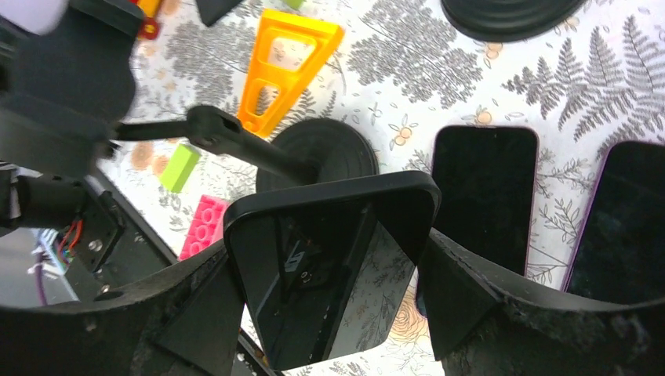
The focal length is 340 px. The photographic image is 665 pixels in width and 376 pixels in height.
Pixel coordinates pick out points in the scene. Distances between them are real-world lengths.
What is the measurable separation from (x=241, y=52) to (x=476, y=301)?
37.1 centimetres

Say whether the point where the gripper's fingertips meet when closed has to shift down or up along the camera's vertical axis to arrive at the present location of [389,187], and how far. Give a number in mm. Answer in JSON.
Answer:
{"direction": "up", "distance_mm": 20}

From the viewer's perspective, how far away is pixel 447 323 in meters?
0.107

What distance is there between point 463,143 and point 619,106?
10.2cm

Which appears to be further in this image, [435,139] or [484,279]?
[435,139]

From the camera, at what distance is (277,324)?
0.447 ft

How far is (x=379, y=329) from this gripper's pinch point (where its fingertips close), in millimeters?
48

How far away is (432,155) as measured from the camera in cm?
27.2

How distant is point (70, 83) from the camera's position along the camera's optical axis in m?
0.126

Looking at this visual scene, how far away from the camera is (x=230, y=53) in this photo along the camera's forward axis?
1.252ft

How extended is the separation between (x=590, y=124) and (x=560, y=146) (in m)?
0.024

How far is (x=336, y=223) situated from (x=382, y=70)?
0.227 m

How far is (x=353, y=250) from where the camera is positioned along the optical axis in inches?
4.75

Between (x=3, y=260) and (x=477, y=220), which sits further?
(x=3, y=260)

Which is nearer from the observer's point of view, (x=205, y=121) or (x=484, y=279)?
(x=484, y=279)

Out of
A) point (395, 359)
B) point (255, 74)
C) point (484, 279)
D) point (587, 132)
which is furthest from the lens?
point (255, 74)

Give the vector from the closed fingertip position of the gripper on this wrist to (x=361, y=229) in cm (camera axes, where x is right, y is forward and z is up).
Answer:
(1.0, -3.4, 0.5)

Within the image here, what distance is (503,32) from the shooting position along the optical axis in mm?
255

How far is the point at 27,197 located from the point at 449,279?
473mm

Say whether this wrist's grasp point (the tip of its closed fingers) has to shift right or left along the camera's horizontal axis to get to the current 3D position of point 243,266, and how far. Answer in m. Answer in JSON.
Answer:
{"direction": "left", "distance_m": 0.030}

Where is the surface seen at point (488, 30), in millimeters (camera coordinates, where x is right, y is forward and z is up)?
(118, 260, 125)

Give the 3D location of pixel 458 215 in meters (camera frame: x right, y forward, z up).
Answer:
(0.090, 0.249, -0.018)

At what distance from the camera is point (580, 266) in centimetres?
21.4

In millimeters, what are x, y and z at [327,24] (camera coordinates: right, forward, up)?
(-8, 316, 156)

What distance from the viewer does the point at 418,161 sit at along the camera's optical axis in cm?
27.5

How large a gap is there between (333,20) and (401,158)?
159 millimetres

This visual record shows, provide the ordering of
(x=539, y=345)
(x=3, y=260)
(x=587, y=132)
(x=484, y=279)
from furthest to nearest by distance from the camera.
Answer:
1. (x=3, y=260)
2. (x=587, y=132)
3. (x=484, y=279)
4. (x=539, y=345)
